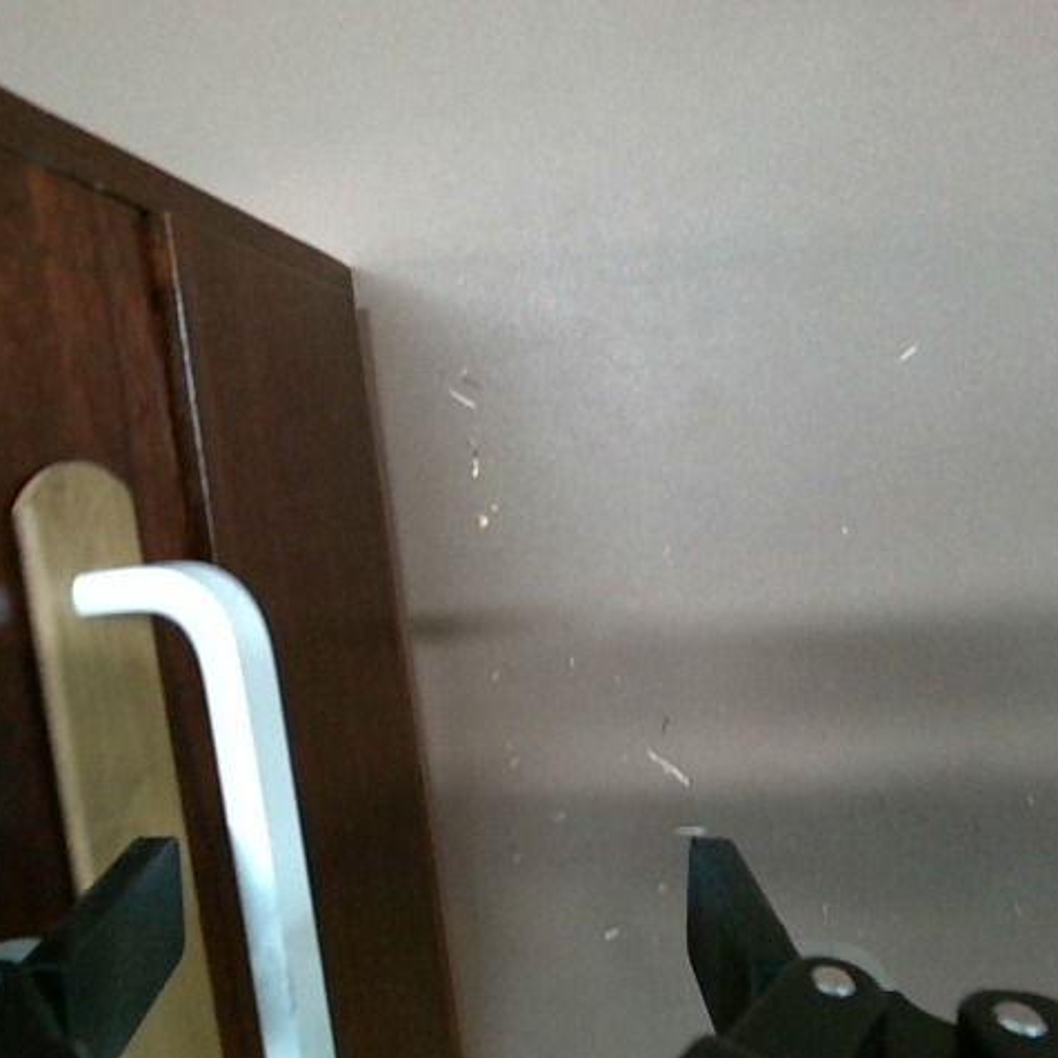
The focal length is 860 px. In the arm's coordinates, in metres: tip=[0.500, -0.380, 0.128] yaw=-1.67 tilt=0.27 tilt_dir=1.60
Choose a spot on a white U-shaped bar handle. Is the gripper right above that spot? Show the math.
White U-shaped bar handle: pixel (201, 599)
Spot straight below the gripper: (568, 676)
Gap right in the image ≈ -0.035 m
Gap up in the image ≈ 0.056 m
Image right, in the arm's axes = (cos(yaw), sin(yaw)) = (cos(-1.67), sin(-1.67)) = (-0.099, -0.995)
Image up, in the arm's axes = (-sin(yaw), cos(yaw)) = (0.995, -0.099)
Move = gap right × image right + gap up × image up = -0.035 × (-0.099, -0.995) + 0.056 × (0.995, -0.099) = (0.059, 0.029) m
Target = tip + move = (0.500, -0.380) + (0.059, 0.029) = (0.559, -0.351) m
Length of the move = √(0.059² + 0.029²) = 0.066 m
Lined up (within 0.02 m)? 0.066 ≥ 0.02, so no
